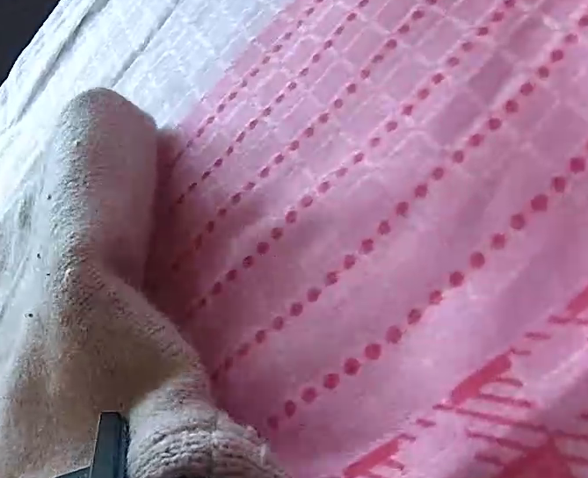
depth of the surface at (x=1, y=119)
36.1 cm
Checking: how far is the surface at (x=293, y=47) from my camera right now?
15.9 cm
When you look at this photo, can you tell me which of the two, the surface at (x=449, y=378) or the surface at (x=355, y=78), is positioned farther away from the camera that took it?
The surface at (x=355, y=78)
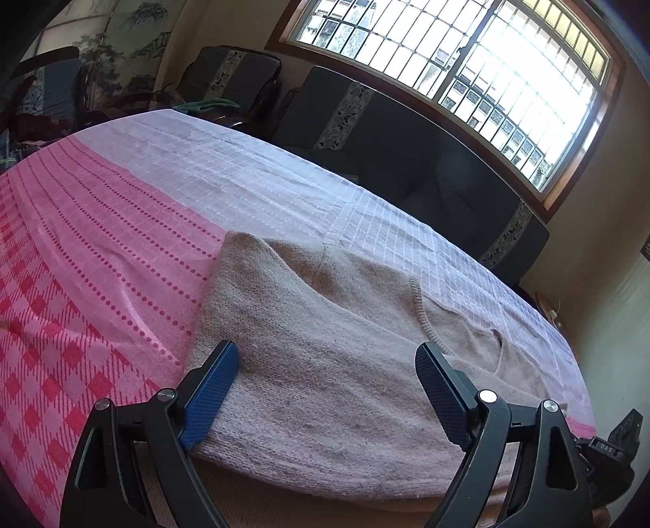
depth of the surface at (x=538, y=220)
96.6 cm
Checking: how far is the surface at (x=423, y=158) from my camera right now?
98.5 cm
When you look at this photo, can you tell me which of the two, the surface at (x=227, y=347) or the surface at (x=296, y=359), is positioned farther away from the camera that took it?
The surface at (x=296, y=359)
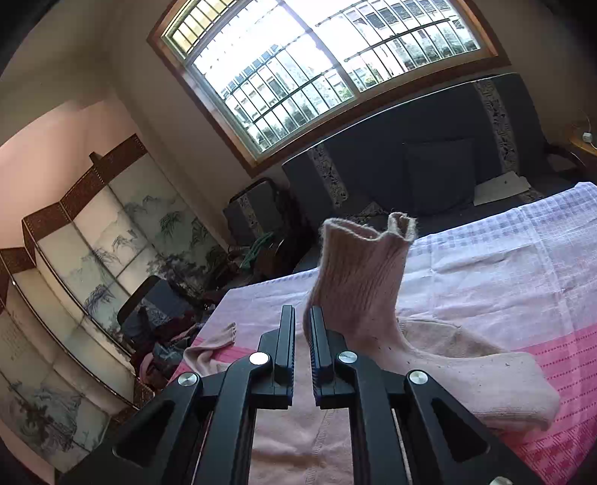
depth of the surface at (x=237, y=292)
82.0 cm
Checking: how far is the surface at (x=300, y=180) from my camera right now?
140.3 cm
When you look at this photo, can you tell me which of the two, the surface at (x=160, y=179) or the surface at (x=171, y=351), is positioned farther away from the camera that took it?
The surface at (x=160, y=179)
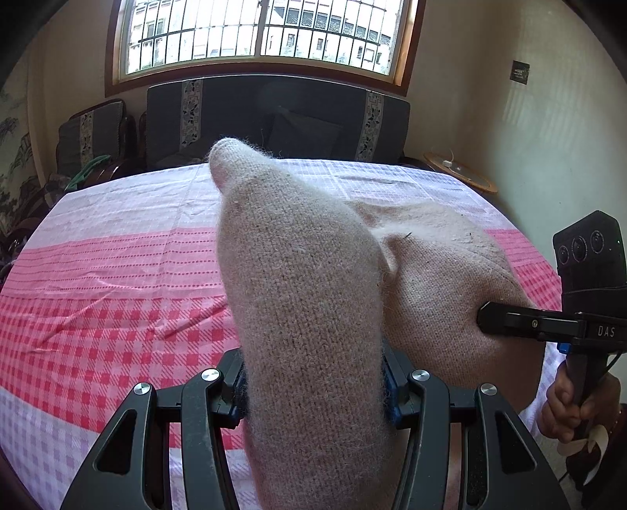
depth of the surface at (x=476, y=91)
119.3 cm
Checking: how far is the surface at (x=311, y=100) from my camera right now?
106.0 cm
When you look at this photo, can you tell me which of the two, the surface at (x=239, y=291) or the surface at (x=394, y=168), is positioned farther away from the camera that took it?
The surface at (x=394, y=168)
